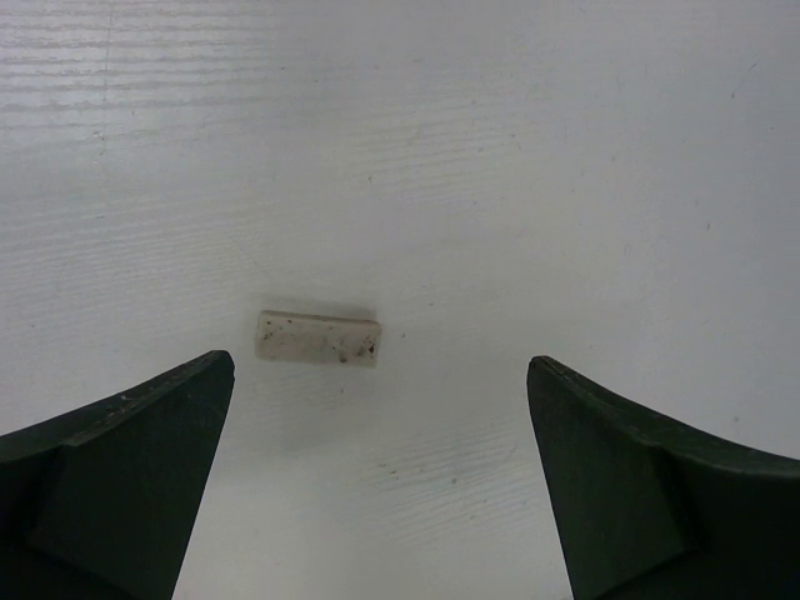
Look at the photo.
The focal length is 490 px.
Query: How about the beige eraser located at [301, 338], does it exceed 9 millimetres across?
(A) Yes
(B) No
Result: A
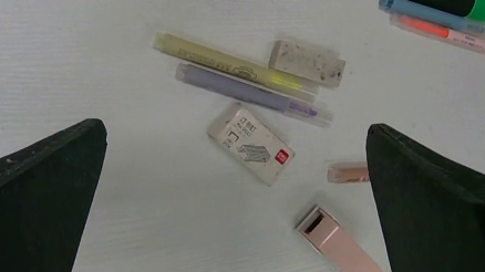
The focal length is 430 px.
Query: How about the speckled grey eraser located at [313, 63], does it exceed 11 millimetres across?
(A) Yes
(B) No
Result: A
